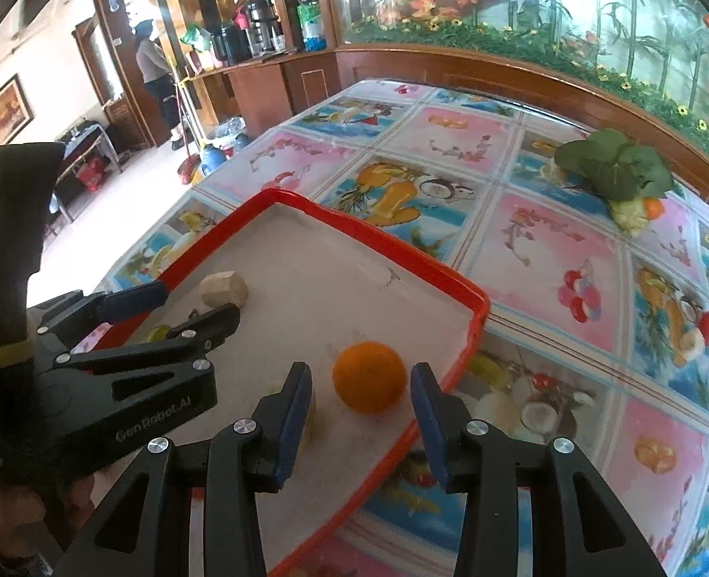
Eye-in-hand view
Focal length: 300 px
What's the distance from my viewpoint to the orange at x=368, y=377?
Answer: 135 millimetres.
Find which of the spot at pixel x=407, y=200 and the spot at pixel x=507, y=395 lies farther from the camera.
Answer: The spot at pixel x=407, y=200.
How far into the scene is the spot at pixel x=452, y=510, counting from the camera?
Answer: 114 millimetres.
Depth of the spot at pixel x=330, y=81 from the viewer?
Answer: 1116 millimetres.
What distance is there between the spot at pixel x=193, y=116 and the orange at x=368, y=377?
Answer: 2122 millimetres.
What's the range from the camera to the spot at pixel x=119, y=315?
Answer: 143 millimetres.
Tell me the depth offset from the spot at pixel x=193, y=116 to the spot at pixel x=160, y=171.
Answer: 646 millimetres.
